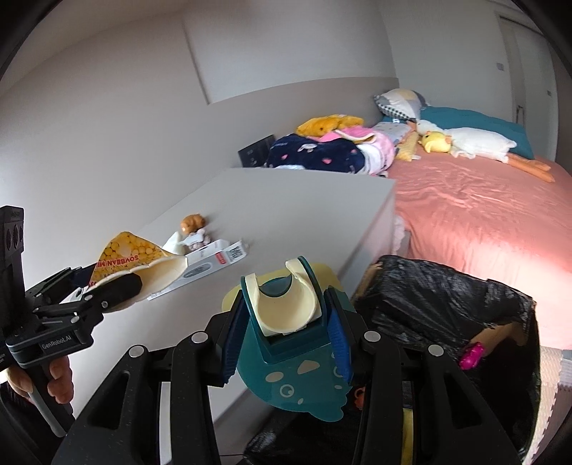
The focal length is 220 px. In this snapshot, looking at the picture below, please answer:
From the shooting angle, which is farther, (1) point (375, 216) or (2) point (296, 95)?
(2) point (296, 95)

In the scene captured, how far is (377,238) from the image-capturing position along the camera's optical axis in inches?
12.87

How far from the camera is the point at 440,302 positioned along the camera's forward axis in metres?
0.293

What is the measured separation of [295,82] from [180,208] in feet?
2.294

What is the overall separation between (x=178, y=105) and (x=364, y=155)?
55.4 cm

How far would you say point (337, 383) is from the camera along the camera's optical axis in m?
0.096

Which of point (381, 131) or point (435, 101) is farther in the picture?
point (435, 101)

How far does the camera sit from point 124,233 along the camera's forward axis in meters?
0.172

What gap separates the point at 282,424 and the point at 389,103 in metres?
1.899

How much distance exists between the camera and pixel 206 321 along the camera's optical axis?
223mm

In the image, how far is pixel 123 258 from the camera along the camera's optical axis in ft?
0.551

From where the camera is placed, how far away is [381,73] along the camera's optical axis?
4.724 feet

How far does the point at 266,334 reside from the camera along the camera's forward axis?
96 millimetres

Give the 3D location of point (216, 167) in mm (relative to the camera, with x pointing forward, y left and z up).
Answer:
(616, 212, 223)

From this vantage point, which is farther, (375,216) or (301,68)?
(301,68)

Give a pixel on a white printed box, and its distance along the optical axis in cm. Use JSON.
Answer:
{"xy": [211, 258], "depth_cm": 27.1}

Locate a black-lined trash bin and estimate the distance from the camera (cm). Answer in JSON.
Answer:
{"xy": [447, 308], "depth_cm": 28.9}

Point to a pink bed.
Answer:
(482, 215)

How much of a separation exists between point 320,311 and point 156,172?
563 millimetres

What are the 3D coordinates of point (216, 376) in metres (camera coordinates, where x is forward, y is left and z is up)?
(0.063, 0.024, -0.047)
